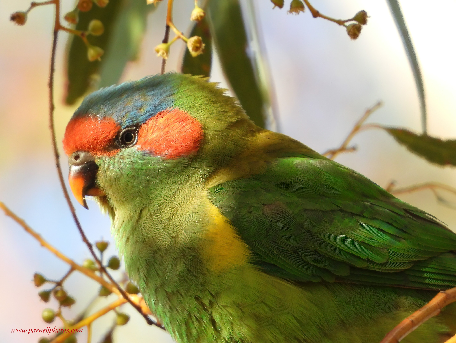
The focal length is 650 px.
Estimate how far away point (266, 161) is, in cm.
13.3
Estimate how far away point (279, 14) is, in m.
0.183
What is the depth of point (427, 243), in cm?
12.7
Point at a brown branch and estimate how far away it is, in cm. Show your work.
Position in the image: (353, 133)
Endpoints: (330, 159), (381, 103)
Apparent size = sqrt((381 - 330)**2 + (159 - 103)**2) = 76 px
Real size ~ 1.9 cm
Distance from the camera = focal length * real size / apparent size = 650 * 1.9 / 76 = 16.2 cm
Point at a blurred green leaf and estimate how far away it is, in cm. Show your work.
Position in the image: (201, 59)
Endpoints: (195, 74), (205, 17)
Apparent size = sqrt((205 - 195)**2 + (74 - 17)**2) = 58 px
Real size ~ 1.4 cm
Distance from the camera = focal length * real size / apparent size = 650 * 1.4 / 58 = 15.7 cm
